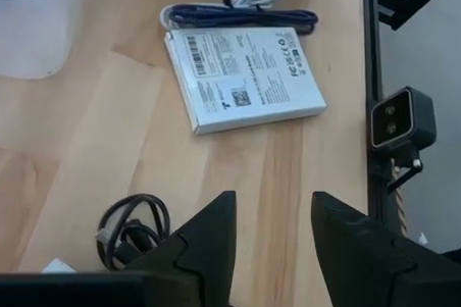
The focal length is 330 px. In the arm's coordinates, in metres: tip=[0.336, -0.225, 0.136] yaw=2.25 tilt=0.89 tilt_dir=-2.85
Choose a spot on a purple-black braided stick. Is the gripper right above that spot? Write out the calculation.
Purple-black braided stick: at (243, 16)
Spot straight below the gripper: (181, 254)
Error right in the image ~ 0.033 m
Error up in the image ~ 0.201 m
Image right, in the arm's axes = (cos(yaw), sin(yaw)) = (cos(2.25), sin(2.25)) = (-0.628, 0.778)
Image up, in the arm's axes = (-sin(yaw), cos(yaw)) = (-0.778, -0.628)
Move = error right * image right + error up * image up = 0.033 * (-0.628, 0.778) + 0.201 * (-0.778, -0.628) = (-0.177, -0.101) m
Goal = tip + move = (0.336, -0.225) + (-0.177, -0.101) = (0.159, -0.326) m
Distance to move = sqrt((-0.177)**2 + (-0.101)**2) = 0.204 m
Lined up (within 0.02 m)? 0.204 >= 0.02, so no
